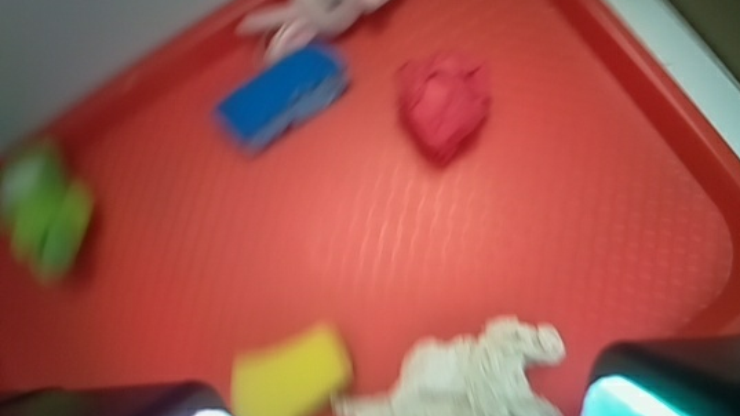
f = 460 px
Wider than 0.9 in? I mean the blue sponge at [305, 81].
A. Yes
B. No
A
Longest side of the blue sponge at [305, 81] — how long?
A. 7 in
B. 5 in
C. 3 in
C
